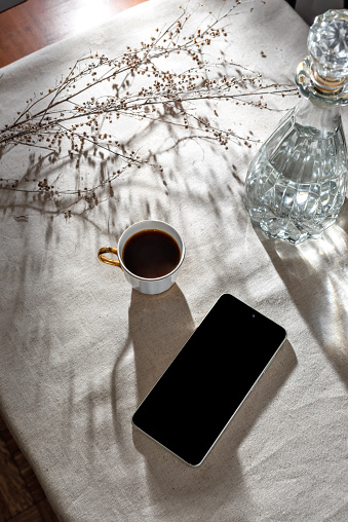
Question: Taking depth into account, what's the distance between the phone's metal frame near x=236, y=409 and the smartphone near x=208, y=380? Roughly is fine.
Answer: approximately 4 cm

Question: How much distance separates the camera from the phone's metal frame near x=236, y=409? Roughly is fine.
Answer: approximately 76 cm

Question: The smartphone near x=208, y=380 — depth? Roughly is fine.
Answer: approximately 77 cm

